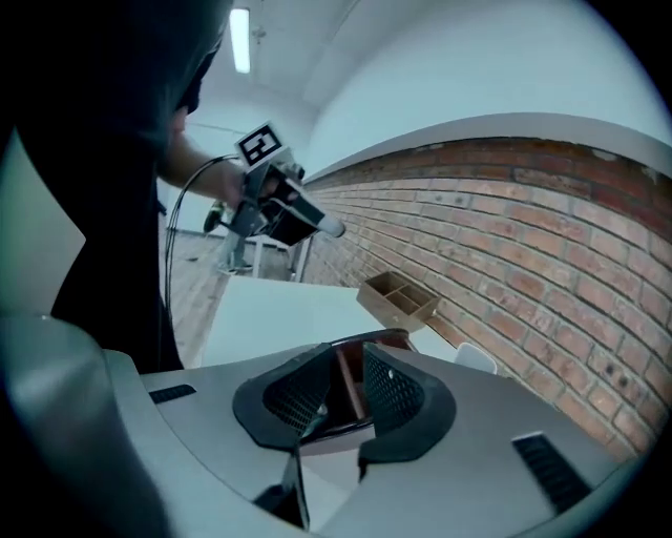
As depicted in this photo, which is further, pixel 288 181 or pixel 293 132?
pixel 293 132

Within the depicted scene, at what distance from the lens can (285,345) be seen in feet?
0.883

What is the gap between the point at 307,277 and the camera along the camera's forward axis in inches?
69.39

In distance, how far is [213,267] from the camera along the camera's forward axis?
80.60 inches

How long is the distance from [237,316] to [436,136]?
2.720ft

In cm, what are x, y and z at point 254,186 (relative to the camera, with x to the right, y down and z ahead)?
(-10.3, -9.7, 16.8)

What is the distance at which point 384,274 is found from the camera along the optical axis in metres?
0.532

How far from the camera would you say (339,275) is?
1093mm

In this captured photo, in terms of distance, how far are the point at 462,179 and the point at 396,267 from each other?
1.391 ft

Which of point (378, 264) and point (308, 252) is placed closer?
point (378, 264)

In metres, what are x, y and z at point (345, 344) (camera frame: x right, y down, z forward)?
(0.007, 0.088, 0.169)

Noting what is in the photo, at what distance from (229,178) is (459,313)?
2.030 feet

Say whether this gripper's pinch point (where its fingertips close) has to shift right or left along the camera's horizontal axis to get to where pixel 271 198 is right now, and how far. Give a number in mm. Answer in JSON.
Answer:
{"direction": "left", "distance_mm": 84}

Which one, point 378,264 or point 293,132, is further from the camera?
point 293,132

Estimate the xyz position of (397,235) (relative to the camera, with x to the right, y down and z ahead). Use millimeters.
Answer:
(259, -137, 677)

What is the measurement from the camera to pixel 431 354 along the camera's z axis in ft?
1.117

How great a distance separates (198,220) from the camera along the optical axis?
263.7 cm

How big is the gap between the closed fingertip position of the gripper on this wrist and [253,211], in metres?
0.190

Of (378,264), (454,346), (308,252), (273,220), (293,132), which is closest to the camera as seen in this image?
(273,220)

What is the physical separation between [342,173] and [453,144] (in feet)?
3.303

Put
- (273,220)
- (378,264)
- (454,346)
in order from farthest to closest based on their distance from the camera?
(378,264) > (454,346) > (273,220)

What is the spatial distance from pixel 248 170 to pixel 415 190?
659mm

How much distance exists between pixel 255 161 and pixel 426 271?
0.574 metres

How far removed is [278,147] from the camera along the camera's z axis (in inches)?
6.27

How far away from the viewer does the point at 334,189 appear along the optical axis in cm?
140.4

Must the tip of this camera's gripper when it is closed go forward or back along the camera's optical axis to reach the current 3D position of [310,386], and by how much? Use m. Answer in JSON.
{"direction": "back", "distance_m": 0.027}

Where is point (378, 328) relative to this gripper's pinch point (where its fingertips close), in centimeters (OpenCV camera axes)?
(11.0, 11.0, 29.0)
